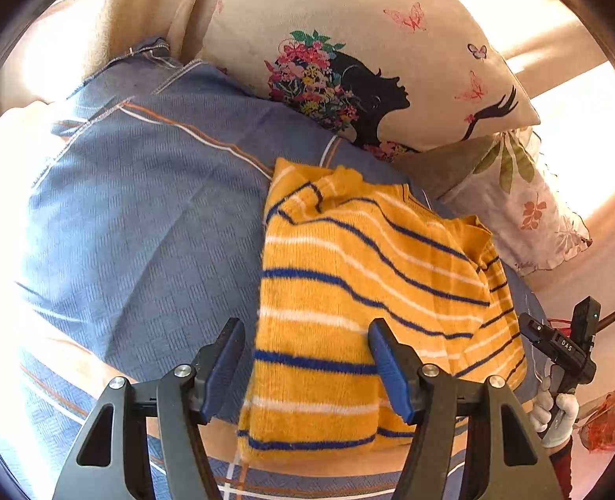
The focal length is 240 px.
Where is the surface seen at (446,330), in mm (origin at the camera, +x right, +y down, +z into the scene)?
(134, 76, 195)

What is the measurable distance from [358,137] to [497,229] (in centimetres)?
35.1

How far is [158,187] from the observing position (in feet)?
0.494

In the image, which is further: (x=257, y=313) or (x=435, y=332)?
(x=435, y=332)

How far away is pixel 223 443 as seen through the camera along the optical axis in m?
0.095

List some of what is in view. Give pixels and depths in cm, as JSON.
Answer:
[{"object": "blue bed cover", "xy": [151, 230], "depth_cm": 13.6}, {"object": "cream pillow", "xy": [347, 73], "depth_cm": 19.4}, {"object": "yellow knitted garment", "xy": [347, 269], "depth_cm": 13.9}]

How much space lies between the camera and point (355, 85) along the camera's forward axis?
206 millimetres

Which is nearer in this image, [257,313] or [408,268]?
[257,313]

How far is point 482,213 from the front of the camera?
14.60 inches

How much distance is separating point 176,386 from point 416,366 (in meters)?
0.084

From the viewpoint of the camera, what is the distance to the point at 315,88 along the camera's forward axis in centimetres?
22.4

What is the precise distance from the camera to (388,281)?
16.7cm

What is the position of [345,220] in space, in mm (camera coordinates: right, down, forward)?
(25, -19, 157)

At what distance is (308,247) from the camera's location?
0.135m

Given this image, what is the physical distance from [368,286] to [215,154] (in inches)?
6.34

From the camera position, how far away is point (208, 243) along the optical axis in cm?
15.3

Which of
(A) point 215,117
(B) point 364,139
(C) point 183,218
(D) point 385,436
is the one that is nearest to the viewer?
(D) point 385,436

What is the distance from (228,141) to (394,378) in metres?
0.217
